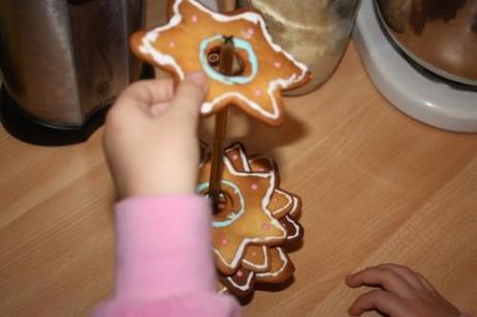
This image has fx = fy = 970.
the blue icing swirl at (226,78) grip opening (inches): 1.3
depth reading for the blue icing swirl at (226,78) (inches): 21.1
